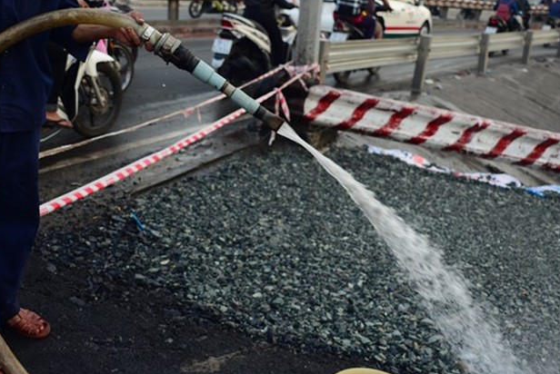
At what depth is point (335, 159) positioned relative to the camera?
650 centimetres

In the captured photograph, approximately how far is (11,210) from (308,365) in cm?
159

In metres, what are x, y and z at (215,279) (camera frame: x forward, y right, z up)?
(3.70, -0.39, -0.55)

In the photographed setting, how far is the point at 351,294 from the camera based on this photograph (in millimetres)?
3756

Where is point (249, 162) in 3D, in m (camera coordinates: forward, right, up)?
(5.78, -0.29, 0.23)

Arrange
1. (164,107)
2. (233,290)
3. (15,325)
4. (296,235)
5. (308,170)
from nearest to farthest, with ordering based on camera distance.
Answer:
(15,325)
(233,290)
(296,235)
(308,170)
(164,107)

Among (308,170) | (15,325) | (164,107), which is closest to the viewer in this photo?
(15,325)

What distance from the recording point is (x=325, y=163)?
11.9 feet

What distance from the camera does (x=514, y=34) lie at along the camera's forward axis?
45.1 ft

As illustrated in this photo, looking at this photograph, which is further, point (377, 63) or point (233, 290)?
point (377, 63)

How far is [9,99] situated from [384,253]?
8.93 feet

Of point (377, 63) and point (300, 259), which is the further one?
point (377, 63)

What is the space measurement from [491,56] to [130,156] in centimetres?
1251

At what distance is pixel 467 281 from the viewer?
13.8 feet

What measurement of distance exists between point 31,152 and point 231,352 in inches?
53.9

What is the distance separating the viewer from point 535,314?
392 cm

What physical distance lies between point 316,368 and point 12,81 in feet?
6.34

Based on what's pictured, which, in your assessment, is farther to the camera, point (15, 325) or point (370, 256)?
point (370, 256)

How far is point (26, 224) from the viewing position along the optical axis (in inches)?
109

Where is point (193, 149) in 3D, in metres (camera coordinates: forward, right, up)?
(5.94, -0.85, 0.37)

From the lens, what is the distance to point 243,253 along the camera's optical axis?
4.05 m

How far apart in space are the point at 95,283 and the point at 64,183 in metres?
1.58

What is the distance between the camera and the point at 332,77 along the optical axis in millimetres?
10679
